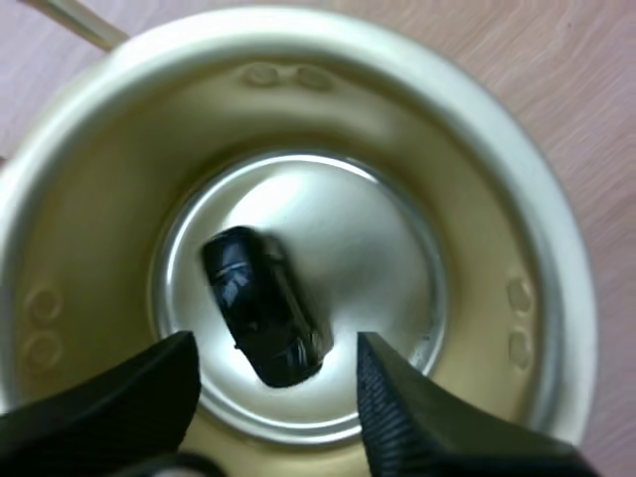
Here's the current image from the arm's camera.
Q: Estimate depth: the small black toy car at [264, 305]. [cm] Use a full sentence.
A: The small black toy car at [264, 305] sits 13.8 centimeters from the camera.
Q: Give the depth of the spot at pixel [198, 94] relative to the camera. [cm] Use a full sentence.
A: Along the camera's viewing axis, the spot at pixel [198, 94] is 11.6 centimeters out.
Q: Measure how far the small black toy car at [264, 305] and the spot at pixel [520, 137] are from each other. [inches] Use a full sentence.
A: A straight line from the small black toy car at [264, 305] to the spot at pixel [520, 137] would be 3.7 inches long.
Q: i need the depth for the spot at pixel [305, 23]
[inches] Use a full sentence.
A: The camera is separated from the spot at pixel [305, 23] by 3.9 inches.
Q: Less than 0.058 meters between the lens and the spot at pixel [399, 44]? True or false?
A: False
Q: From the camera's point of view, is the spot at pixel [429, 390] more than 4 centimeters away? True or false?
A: True
